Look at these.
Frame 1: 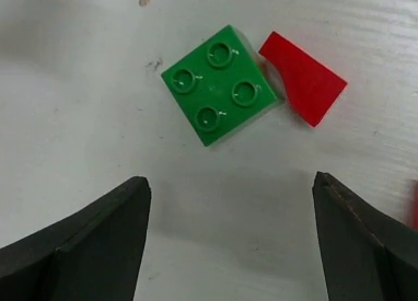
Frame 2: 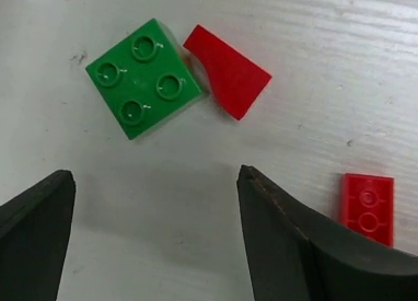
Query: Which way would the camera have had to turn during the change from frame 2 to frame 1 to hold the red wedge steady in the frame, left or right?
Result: right
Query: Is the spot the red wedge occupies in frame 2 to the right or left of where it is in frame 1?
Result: left
